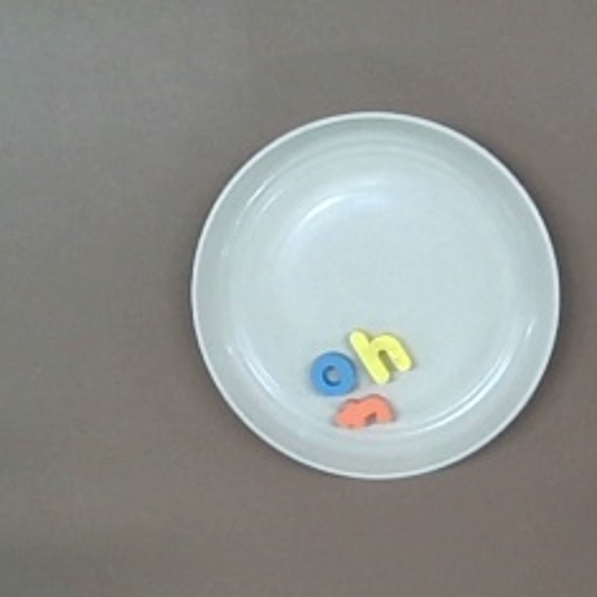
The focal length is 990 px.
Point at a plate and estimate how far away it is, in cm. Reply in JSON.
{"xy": [377, 227], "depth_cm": 54.0}
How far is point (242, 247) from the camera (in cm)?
54.2
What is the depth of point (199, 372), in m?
0.569
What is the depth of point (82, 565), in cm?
60.2
